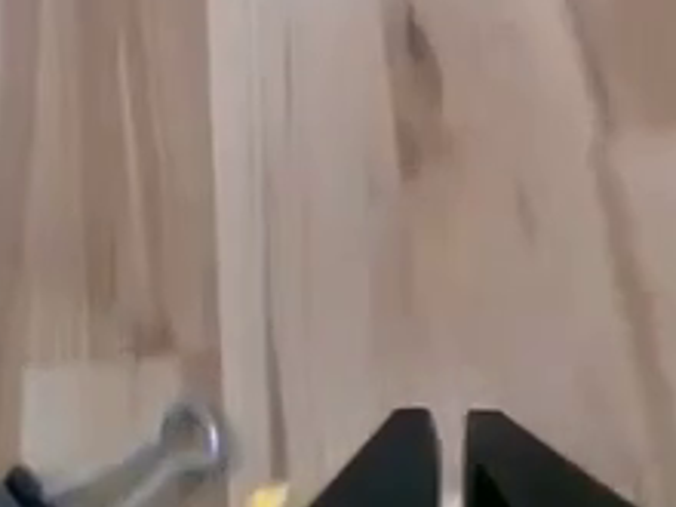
| closer: the spot at pixel (293,102) or the spot at pixel (388,447) | The spot at pixel (388,447). |
| the spot at pixel (281,228) depth from viewpoint | 234 millimeters. |
| the spot at pixel (665,59) / the spot at pixel (281,228) distance | 105 millimeters. |
| lens-to-spot at pixel (437,69) distance | 251 millimeters. |
| distance from camera to the spot at pixel (665,59) | 248 millimeters. |
| estimated depth of the spot at pixel (625,78) | 246 millimeters. |
| lens-to-spot at pixel (425,139) distance | 242 millimeters. |
